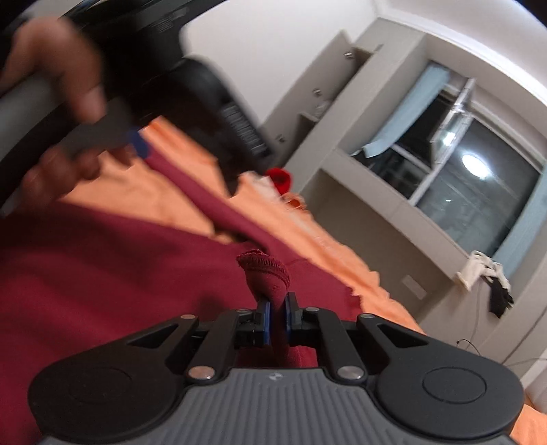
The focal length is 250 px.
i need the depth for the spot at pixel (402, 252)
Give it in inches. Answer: Approx. 79.8 inches
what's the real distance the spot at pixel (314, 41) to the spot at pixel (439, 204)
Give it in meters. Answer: Approx. 1.888 meters
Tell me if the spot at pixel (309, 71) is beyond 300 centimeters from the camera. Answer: No
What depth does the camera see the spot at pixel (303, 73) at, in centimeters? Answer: Approx. 183.4 centimeters
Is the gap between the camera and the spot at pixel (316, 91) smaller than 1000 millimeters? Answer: No
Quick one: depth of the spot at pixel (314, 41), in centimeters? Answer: Approx. 163.7 centimeters
